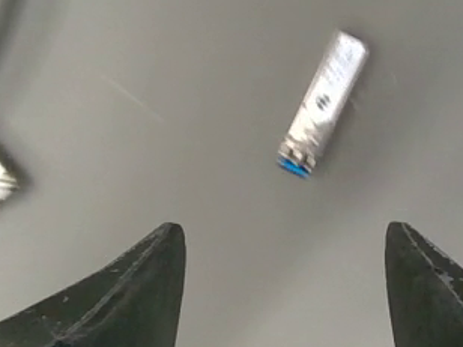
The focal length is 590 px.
Prompt: Sanity check: how long is the slim silver module seen at (344,60) really?
(a) 6.0 centimeters
(b) 12.2 centimeters
Response: a

Prompt: Looking at the slim silver module seen at (344,60), how wide is it?
Response: 1.6 centimeters

Prompt: How far does the slim silver module seen at (344,60) lie from the point of view of this shot?
(a) 12.5 centimeters
(b) 44.0 centimeters
(c) 23.4 centimeters
(d) 82.7 centimeters
Response: c

